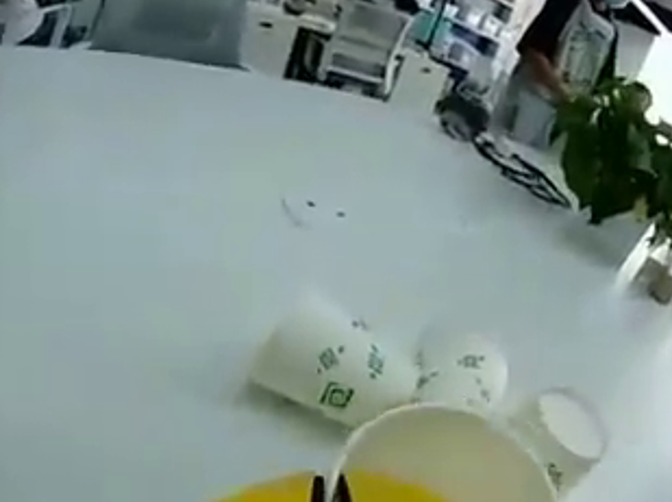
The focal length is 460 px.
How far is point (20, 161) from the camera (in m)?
0.402
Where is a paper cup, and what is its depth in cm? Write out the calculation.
Location: (320, 357)
Opposite edges: (317, 409), (360, 321)
Size in pixels = √((360 − 317)² + (409 − 321)²) = 98 px
Physical size ≈ 5.6 cm
Depth = focal length × physical size / size in pixels = 460 × 5.6 / 98 = 26.3 cm
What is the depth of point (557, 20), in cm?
132.1
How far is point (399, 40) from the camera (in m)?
2.794
